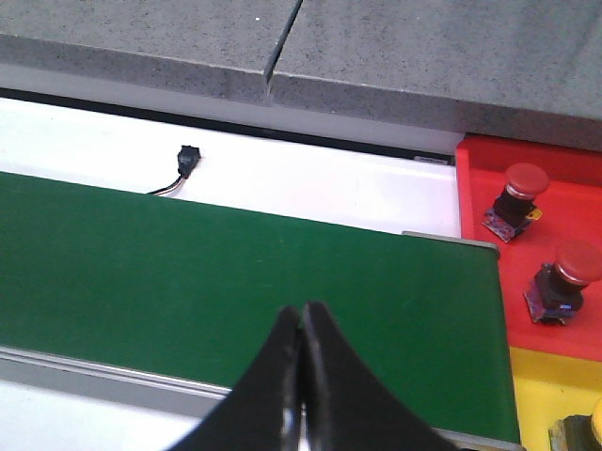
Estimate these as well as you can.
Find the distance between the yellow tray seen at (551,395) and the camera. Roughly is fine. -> Around 37 cm.
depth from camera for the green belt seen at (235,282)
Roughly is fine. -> Around 35 cm.
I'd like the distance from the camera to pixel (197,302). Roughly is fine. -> Around 33 cm.
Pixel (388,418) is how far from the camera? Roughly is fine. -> Around 7 cm.
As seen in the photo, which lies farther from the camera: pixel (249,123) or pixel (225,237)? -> Pixel (249,123).
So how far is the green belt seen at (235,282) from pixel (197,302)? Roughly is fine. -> Around 3 cm.
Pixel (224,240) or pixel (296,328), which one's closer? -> Pixel (296,328).
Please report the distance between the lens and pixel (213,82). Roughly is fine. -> Around 51 cm.
